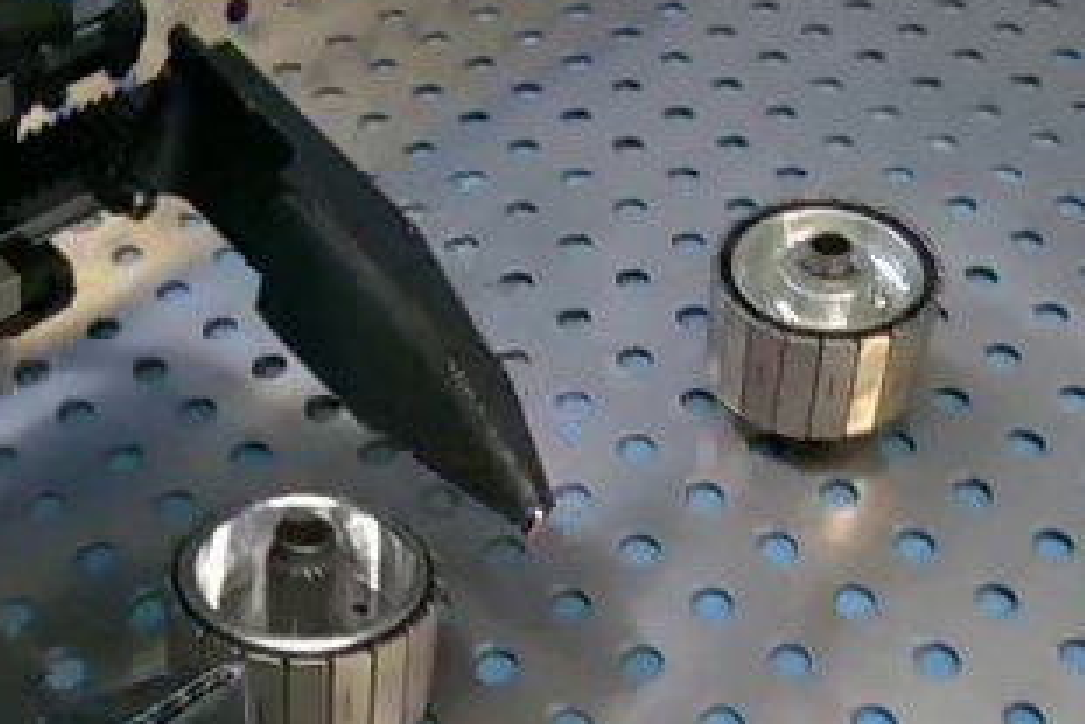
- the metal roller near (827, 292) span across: 0.03 meters
